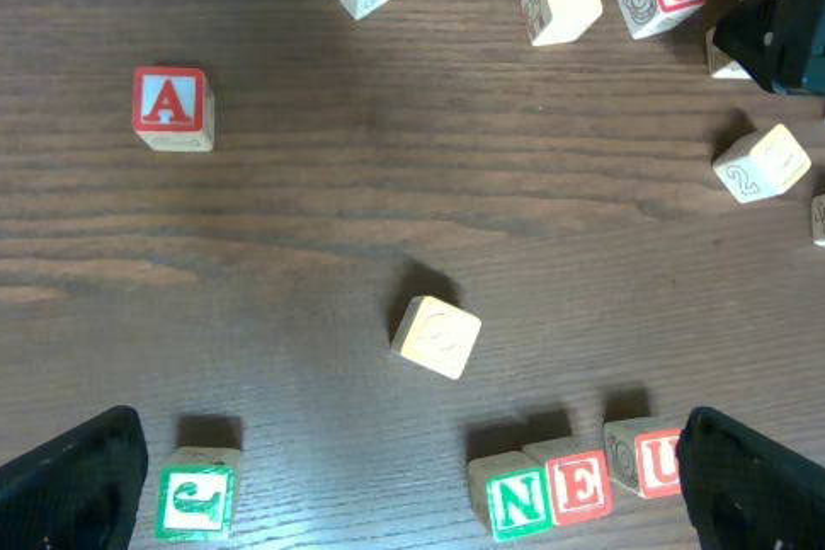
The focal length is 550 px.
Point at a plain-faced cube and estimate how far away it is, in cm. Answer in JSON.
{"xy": [764, 164], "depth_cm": 29.8}
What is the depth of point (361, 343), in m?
0.279
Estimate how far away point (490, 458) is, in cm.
28.1
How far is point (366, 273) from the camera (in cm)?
28.3
